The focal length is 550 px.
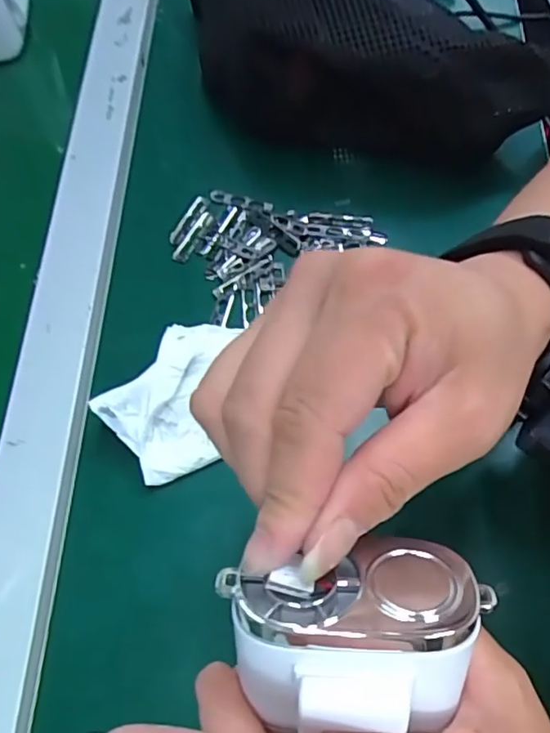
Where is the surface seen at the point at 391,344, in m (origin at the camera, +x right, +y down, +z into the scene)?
(0.030, -0.005, 0.140)

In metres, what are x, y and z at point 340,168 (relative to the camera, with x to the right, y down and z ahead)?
(0.049, -0.137, 0.421)

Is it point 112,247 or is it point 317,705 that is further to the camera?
point 112,247

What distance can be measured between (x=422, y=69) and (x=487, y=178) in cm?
8.7

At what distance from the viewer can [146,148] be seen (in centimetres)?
44.8

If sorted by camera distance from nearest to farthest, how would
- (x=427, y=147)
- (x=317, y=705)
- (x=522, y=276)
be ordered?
(x=317, y=705)
(x=522, y=276)
(x=427, y=147)

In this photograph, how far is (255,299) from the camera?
36.3 cm

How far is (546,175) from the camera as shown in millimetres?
288

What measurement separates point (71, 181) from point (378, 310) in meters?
0.35

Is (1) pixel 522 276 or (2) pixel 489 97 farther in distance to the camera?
(2) pixel 489 97

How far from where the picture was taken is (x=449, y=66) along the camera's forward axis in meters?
0.34

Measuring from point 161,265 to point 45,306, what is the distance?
0.252 feet

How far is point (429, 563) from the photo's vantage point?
0.14 meters

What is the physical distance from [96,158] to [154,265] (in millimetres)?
103

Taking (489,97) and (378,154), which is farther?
(378,154)

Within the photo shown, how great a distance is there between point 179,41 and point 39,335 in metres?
0.28

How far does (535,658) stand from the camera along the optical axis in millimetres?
217

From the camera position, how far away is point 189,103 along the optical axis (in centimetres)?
45.5

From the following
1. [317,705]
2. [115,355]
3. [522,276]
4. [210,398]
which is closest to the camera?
[317,705]

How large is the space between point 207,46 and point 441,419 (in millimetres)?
410

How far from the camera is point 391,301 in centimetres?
14.0

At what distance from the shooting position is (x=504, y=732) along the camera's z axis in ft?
0.44

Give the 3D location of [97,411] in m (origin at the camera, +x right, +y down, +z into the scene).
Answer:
(-0.091, 0.026, 0.301)
